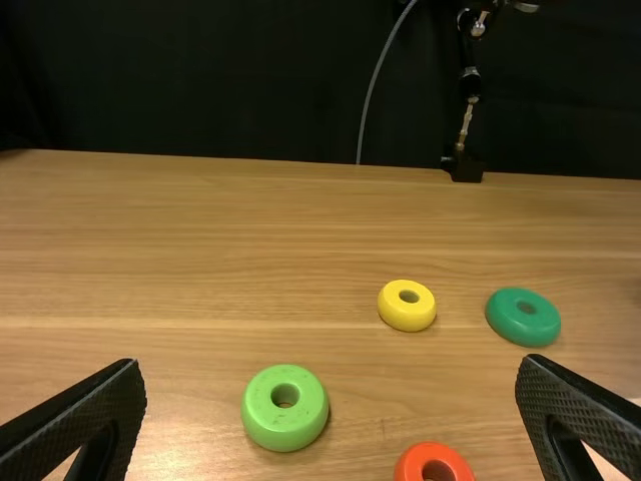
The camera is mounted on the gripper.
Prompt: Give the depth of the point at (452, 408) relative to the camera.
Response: Around 25.9 centimetres

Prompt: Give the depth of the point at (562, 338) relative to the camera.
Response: Around 32.4 centimetres

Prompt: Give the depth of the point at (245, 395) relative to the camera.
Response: Around 23.3 centimetres

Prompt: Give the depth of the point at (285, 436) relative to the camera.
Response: Around 21.6 centimetres

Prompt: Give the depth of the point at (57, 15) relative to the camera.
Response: Around 56.1 centimetres

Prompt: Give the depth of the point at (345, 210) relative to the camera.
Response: Around 48.7 centimetres

